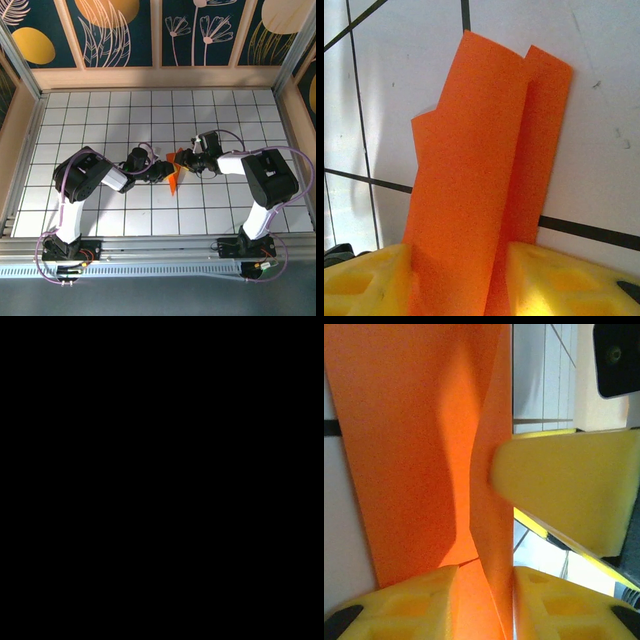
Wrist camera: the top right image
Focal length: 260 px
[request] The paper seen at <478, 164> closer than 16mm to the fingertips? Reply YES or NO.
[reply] NO
